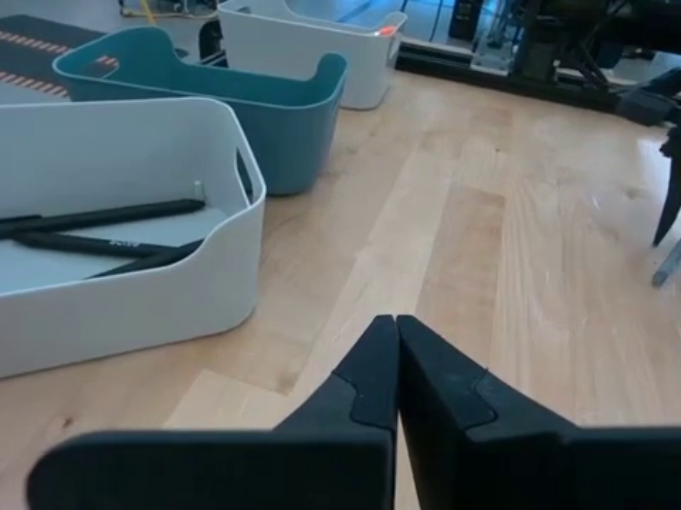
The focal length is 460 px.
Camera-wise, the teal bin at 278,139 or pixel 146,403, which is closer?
pixel 146,403
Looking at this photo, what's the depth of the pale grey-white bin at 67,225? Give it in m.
0.299 m
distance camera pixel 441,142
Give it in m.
0.465 m
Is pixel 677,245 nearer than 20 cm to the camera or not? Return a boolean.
false
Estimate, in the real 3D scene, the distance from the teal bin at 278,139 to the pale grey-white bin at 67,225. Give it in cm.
14.8 cm
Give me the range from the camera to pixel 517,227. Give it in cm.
35.5 cm
